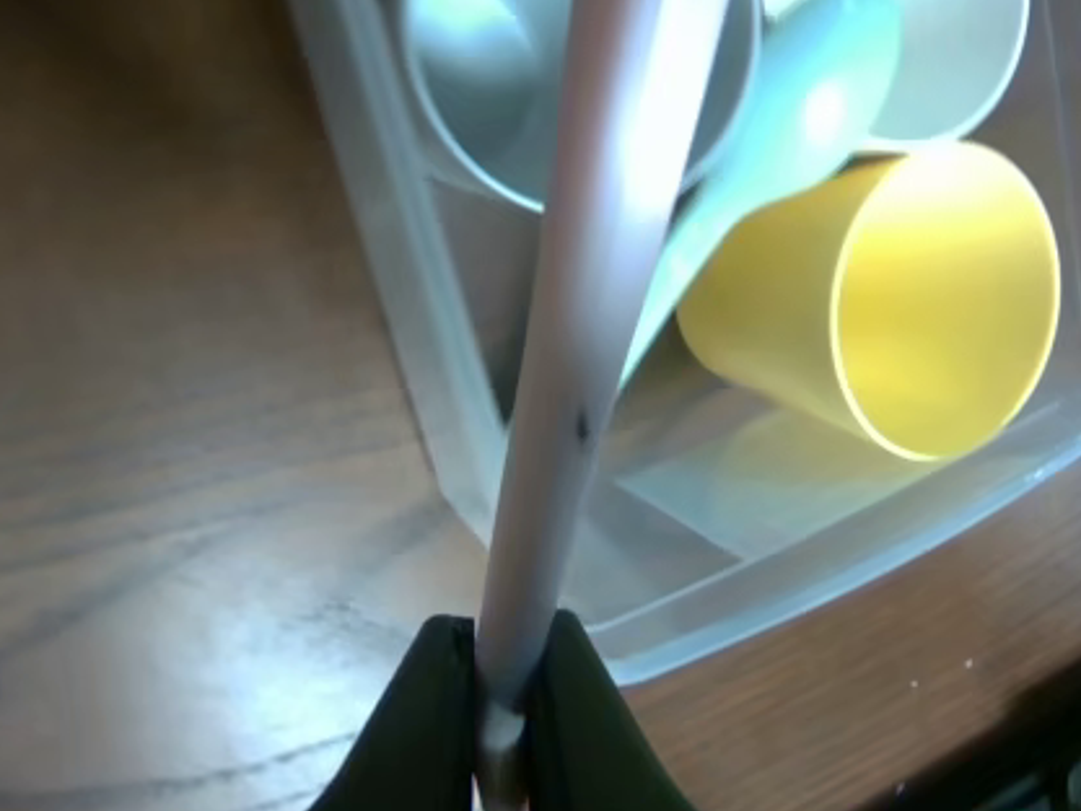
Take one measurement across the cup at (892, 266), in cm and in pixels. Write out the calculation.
Real size: about 7.2 cm
Edges: (825, 420), (946, 145)
Apparent size = sqrt((946 - 825)^2 + (420 - 145)^2) = 300 px
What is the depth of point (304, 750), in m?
0.25
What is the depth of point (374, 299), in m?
0.24
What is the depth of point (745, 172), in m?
0.19
